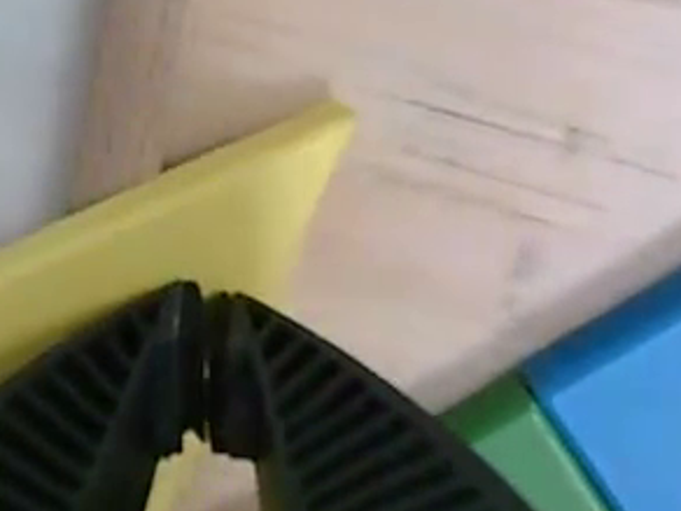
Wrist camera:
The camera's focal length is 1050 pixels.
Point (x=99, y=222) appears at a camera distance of 11.8 cm.
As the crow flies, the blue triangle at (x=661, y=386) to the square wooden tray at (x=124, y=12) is 7.6 cm.
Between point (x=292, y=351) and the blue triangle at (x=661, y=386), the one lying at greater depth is the blue triangle at (x=661, y=386).
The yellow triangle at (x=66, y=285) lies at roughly 11.7 cm from the camera.
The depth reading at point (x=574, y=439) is 13.3 cm.
